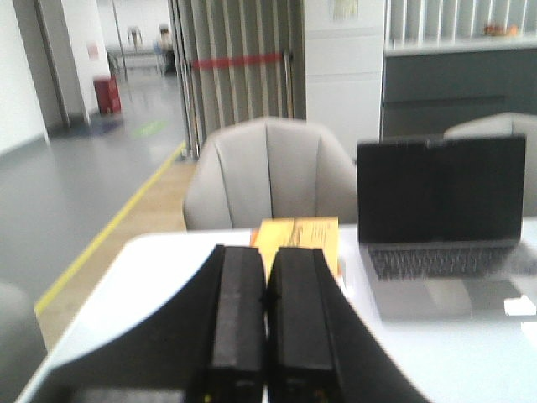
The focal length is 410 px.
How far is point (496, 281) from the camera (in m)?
0.666
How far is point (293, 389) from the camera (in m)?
0.071
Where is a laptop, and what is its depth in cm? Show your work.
Location: (442, 251)
Opposite edges: (442, 139), (450, 316)
Size in the image = sqrt((450 - 442)^2 + (316 - 139)^2) = 177 px
Physical size ≈ 30.8 cm
Distance from the camera = focal length * physical size / size in the image = 410 * 30.8 / 177 = 71.3 cm
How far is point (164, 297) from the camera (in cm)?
69.4
